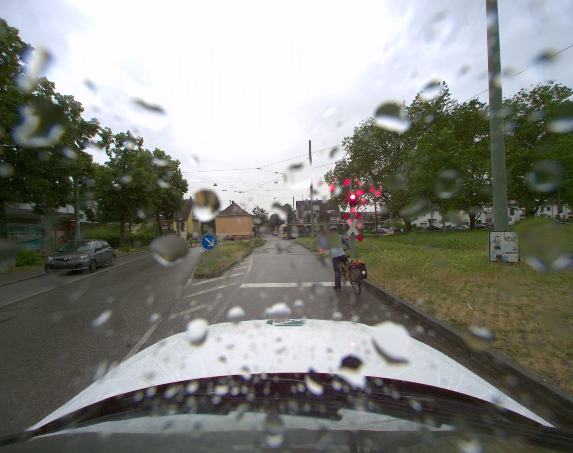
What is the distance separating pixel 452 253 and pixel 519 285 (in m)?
2.99

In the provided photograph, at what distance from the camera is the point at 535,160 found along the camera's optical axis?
90.1ft

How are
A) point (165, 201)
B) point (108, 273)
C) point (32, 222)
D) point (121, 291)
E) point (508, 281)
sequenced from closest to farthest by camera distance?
point (508, 281) < point (121, 291) < point (108, 273) < point (32, 222) < point (165, 201)

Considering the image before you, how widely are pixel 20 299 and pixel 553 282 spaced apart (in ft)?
44.6

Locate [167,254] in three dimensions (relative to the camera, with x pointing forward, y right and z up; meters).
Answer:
(8.29, -4.28, -1.00)

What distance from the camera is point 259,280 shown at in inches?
349

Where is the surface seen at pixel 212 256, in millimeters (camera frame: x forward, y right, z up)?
(12679, -4085, -1642)

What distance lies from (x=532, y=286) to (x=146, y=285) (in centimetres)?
1012

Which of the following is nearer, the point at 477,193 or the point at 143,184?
the point at 143,184

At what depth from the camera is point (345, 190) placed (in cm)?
3342

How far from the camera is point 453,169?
1965 cm

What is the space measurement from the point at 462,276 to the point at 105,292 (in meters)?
9.87

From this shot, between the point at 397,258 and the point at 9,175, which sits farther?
the point at 9,175

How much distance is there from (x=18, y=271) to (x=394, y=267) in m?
17.0

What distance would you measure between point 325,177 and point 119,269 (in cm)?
1121

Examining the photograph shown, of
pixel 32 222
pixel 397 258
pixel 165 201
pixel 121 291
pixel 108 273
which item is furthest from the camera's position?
pixel 165 201

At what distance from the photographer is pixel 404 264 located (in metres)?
6.96

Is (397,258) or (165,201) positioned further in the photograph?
(165,201)

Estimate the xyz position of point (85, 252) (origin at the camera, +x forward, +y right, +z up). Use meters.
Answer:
(10.55, -9.26, -1.16)

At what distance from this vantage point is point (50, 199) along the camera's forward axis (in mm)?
14090

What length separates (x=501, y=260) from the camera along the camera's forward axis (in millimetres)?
6894

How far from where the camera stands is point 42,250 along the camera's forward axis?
667 inches

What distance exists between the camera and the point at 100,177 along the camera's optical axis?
19.2 m
